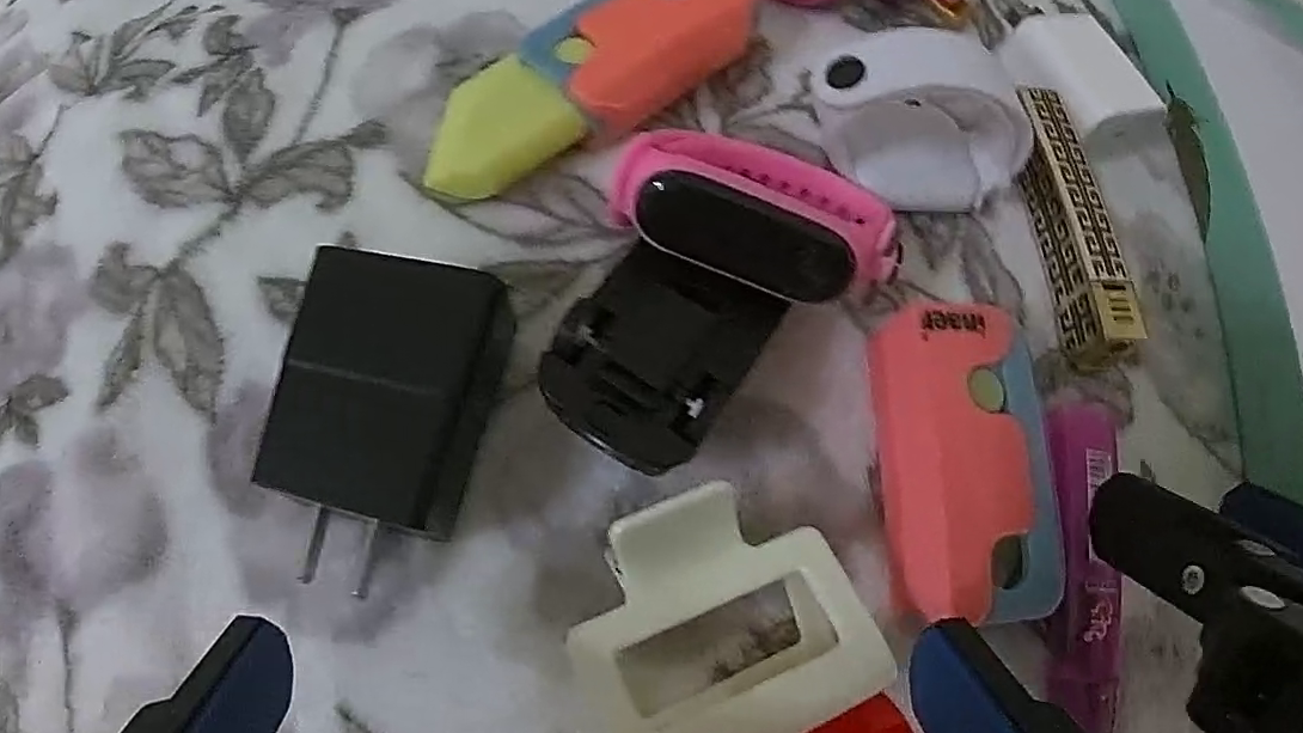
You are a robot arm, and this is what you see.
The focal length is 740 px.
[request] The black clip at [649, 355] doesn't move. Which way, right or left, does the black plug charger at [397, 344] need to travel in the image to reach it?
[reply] right
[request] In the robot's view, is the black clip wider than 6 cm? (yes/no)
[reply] No.
